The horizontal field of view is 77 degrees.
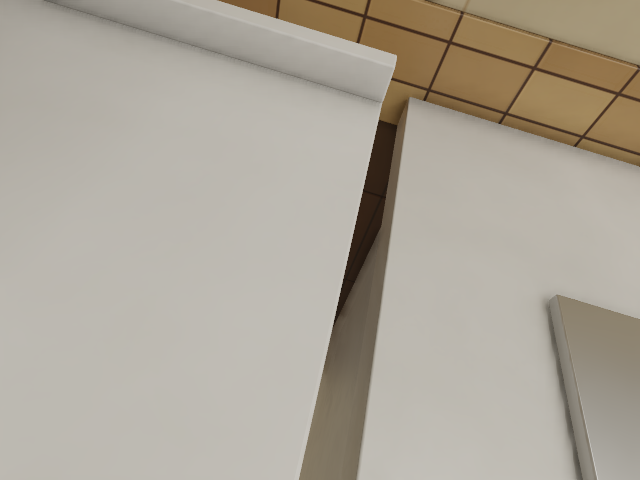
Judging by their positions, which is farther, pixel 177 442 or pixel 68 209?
pixel 68 209

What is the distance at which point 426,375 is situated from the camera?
0.901 feet

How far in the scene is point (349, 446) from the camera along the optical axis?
0.873 ft

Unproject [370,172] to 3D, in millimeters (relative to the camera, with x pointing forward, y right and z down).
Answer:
(618, 77, -103)

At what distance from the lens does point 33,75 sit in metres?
0.272

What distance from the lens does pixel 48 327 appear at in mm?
170

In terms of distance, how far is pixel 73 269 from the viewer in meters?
0.189

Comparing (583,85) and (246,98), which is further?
(583,85)

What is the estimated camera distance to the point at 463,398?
269mm

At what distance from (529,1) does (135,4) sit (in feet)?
1.242

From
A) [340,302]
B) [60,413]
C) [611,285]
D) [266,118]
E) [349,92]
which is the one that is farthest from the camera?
[340,302]

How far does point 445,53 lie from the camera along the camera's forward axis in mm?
466

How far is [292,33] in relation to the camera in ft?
1.030

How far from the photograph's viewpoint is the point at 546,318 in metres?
0.327

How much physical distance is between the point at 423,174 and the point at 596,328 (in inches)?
7.93

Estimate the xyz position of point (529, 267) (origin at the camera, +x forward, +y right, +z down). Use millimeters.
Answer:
(360, 186, 24)

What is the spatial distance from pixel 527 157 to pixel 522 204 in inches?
3.62

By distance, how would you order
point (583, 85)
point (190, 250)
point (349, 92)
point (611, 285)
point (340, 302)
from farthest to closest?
1. point (340, 302)
2. point (583, 85)
3. point (611, 285)
4. point (349, 92)
5. point (190, 250)

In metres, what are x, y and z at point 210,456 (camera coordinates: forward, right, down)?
(0.152, -0.041, 0.081)

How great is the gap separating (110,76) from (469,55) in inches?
14.79

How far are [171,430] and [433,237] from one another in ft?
0.885

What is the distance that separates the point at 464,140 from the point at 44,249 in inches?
16.82

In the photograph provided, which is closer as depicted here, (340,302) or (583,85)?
(583,85)
